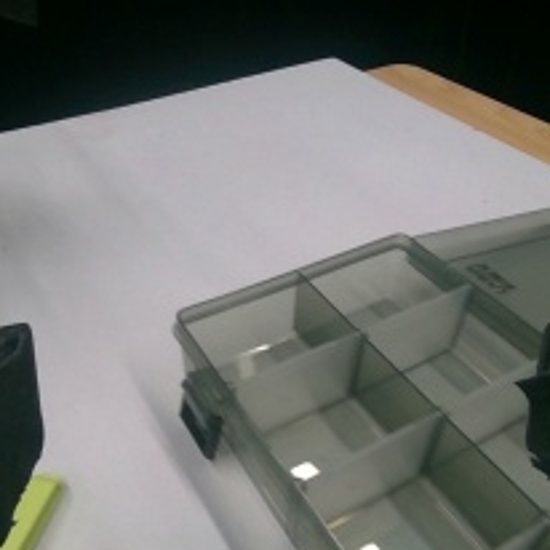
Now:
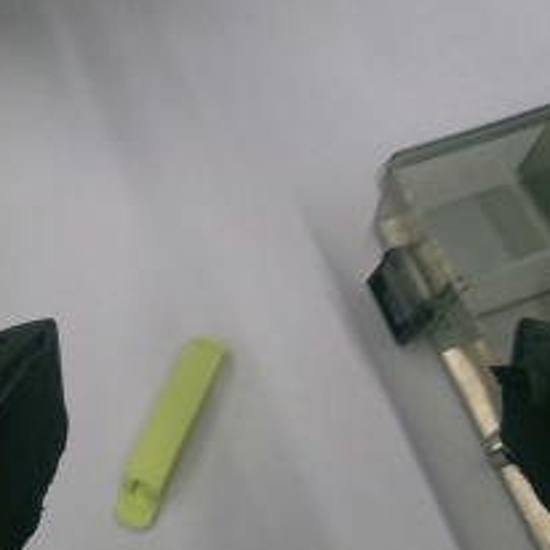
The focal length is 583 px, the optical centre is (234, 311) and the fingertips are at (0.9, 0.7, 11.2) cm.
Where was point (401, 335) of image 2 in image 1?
[207, 448]
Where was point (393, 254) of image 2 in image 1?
[189, 381]
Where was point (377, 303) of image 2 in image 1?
[188, 429]
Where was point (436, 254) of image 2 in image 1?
[216, 371]
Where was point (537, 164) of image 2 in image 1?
[307, 323]
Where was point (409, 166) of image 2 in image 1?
[197, 321]
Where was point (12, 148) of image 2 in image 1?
out of view
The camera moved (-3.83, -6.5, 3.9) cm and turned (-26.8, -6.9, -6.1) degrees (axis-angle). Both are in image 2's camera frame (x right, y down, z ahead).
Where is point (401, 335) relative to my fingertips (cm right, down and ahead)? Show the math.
In image 1: (207, 448)
Lens distortion: small
Without the rotation = (207, 448) rotated by (26.8, 6.9, 6.1) degrees = (279, 171)
Parallax in y = 171 − 335 = -164 px
Pixels from centre = 171 − 311 = -140 px
Depth = (focal length × move down − pixels from centre × move ahead) / parallax = (583 × (-6.5) − (-140) × 3.9) / (-164) = (-3789.5 − (-546)) / (-164) = -3243.5 / (-164) = 19.8 cm
Right of the camera = (x − centre x) × depth / focal length = (401 − 234) × 19.8 / 583 = 5.7 cm
Down from the camera = (y − centre y) × depth / focal length = (335 − 311) × 19.8 / 583 = 0.8 cm
From the fingertips = (right, down, depth) − fingertips = (5.7, 0.8, 19.8) − (0.9, 0.7, 11.2) = (4.8, 0.1, 8.6) cm
Would closing now pinch that exact spot? no
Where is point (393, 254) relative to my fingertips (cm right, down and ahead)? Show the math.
In image 1: (189, 381)
Lens distortion: small
Without the rotation = (189, 381) rotated by (26.8, 6.9, 6.1) degrees = (268, 98)
Parallax in y = 98 − 254 = -156 px
Pixels from centre = 98 − 311 = -213 px
Depth = (focal length × move down − pixels from centre × move ahead) / parallax = (583 × (-6.5) − (-213) × 3.9) / (-156) = (-3789.5 − (-830.7)) / (-156) = -2958.8 / (-156) = 19.0 cm
Right of the camera = (x − centre x) × depth / focal length = (393 − 234) × 19.0 / 583 = 5.2 cm
Down from the camera = (y − centre y) × depth / focal length = (254 − 311) × 19.0 / 583 = -1.9 cm
From the fingertips = (right, down, depth) − fingertips = (5.2, -1.9, 19.0) − (0.9, 0.7, 11.2) = (4.3, -2.6, 7.8) cm
Would closing now pinch that exact spot? no
